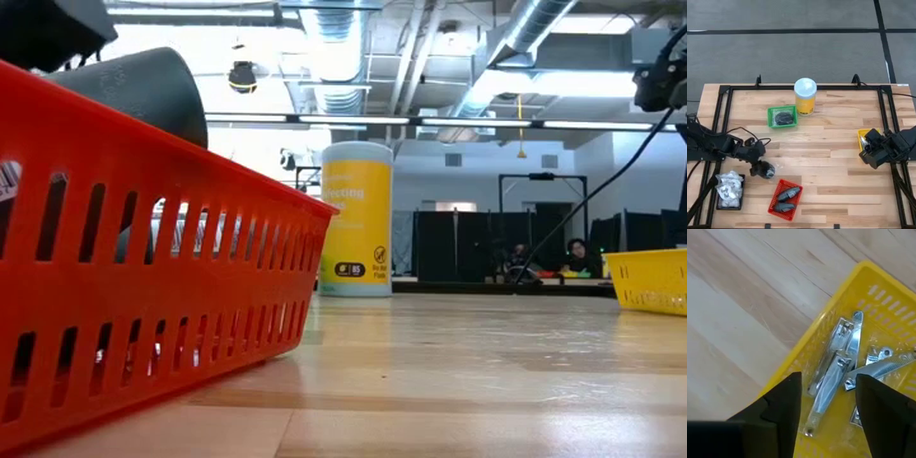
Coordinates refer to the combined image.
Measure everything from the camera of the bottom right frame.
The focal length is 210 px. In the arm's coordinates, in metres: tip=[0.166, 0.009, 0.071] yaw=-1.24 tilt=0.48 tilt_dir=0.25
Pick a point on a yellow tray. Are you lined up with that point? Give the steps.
Yellow tray: pixel (911, 350)
Going straight down, the gripper lands at: (817, 375)
Error right in the image ≈ 0.086 m
Error up in the image ≈ 0.023 m
Image right, in the arm's axes = (cos(yaw), sin(yaw)) = (cos(-1.24), sin(-1.24)) = (0.325, -0.946)
Image up, in the arm's axes = (-sin(yaw), cos(yaw)) = (0.946, 0.325)
Move = error right * image right + error up * image up = 0.086 * (0.325, -0.946) + 0.023 * (0.946, 0.325) = (0.050, -0.074) m
Target = tip + move = (0.166, 0.009) + (0.050, -0.074) = (0.216, -0.065) m
Distance to move = sqrt(0.050^2 + (-0.074)^2) = 0.089 m
Lined up (within 0.02 m)? 0.089 >= 0.02, so no
